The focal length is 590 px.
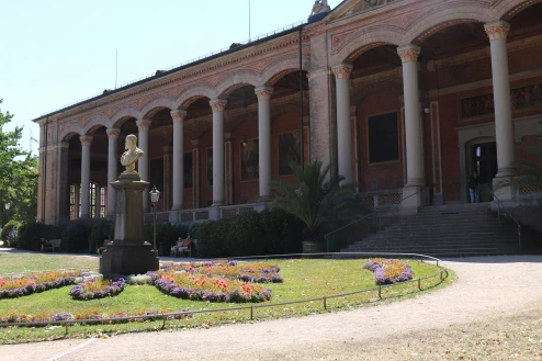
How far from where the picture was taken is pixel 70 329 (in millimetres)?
9371

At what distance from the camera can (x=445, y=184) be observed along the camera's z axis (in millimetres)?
30658

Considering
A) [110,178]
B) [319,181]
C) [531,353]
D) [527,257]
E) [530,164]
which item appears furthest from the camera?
[110,178]

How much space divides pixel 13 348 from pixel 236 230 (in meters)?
17.3

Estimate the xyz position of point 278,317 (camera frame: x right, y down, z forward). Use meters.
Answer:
(0.11, 2.29, 9.84)

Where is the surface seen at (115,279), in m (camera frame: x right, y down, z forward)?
(-3.70, 2.35, 13.67)

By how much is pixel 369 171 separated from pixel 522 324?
84.0 ft

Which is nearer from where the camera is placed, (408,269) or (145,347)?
(145,347)

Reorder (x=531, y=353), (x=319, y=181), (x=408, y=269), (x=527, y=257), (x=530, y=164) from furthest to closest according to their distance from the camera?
(x=319, y=181) > (x=530, y=164) > (x=527, y=257) > (x=408, y=269) > (x=531, y=353)

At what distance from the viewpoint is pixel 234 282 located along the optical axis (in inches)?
518

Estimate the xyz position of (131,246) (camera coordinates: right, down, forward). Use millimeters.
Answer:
(-3589, 1688, 14766)

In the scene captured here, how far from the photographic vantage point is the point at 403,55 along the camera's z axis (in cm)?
2617

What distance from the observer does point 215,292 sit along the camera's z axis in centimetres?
1172

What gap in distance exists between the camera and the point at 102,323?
9583mm

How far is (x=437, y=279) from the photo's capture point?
12.9 m

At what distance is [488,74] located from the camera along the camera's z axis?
2979 centimetres

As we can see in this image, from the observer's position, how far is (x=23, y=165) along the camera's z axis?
3681 centimetres

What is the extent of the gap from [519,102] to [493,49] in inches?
218

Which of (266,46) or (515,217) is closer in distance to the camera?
(515,217)

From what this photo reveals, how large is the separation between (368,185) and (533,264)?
18.3 meters

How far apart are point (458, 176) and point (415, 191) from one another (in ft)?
21.5

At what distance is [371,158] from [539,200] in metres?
12.8

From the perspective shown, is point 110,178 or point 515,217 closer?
point 515,217
